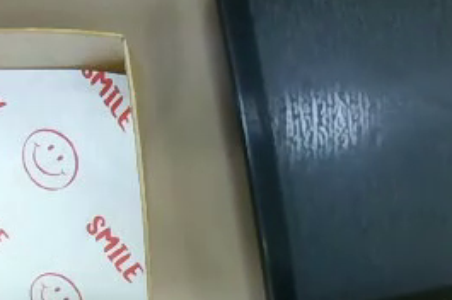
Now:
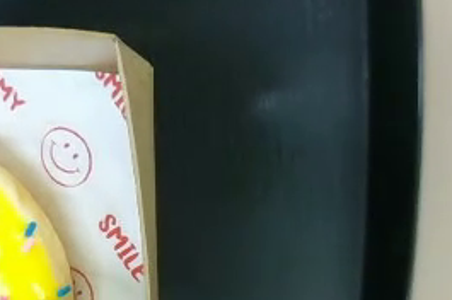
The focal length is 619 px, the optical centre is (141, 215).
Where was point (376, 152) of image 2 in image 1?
out of view
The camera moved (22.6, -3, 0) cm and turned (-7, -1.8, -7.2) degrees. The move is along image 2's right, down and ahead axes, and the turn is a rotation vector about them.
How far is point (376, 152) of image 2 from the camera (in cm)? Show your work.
Same point in image 1: out of view, so can't triangulate
Depth ≈ 27.9 cm
